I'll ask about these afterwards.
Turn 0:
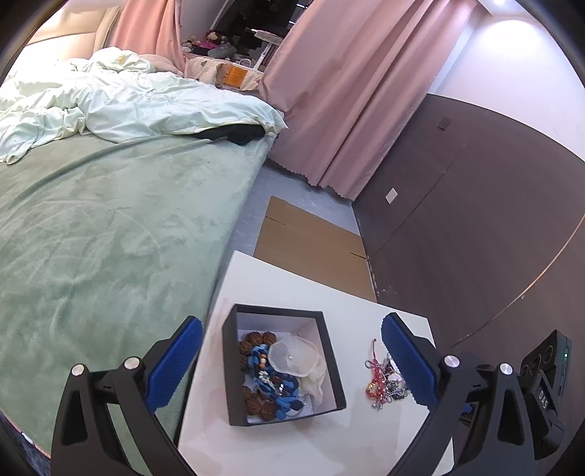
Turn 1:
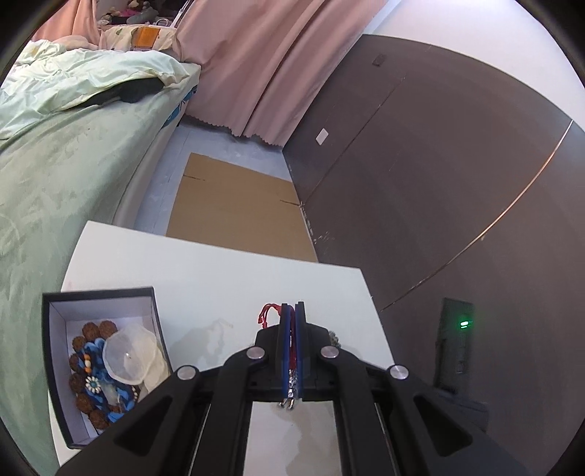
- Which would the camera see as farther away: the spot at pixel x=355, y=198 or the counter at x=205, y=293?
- The spot at pixel x=355, y=198
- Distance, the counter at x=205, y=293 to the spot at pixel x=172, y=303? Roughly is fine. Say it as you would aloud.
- Forty-one millimetres
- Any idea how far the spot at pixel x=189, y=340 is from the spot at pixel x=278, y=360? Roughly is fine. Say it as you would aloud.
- One hundred fifty-nine millimetres
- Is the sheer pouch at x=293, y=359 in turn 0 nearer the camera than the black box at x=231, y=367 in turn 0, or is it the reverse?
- The black box
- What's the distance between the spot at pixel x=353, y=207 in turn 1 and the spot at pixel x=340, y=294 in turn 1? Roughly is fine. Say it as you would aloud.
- Six hundred eighty-seven millimetres
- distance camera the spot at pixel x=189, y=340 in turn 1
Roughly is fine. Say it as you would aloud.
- One hundred ninety-four millimetres
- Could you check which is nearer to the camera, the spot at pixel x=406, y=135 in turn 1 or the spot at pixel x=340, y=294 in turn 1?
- The spot at pixel x=340, y=294 in turn 1
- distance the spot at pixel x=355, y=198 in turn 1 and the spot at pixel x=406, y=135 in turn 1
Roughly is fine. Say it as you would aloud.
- Three hundred sixty-two millimetres
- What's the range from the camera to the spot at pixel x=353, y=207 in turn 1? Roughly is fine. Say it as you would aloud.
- Nine hundred forty-nine millimetres
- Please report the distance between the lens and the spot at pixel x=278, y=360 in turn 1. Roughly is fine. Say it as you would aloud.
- Seventy-nine millimetres
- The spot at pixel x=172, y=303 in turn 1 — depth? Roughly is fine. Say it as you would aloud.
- Two hundred eight millimetres
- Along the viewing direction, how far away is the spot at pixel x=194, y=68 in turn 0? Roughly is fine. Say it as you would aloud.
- One thousand one hundred forty-eight millimetres
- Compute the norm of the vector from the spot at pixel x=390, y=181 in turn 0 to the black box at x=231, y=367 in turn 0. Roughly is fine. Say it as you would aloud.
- One thousand five hundred fifty-six millimetres
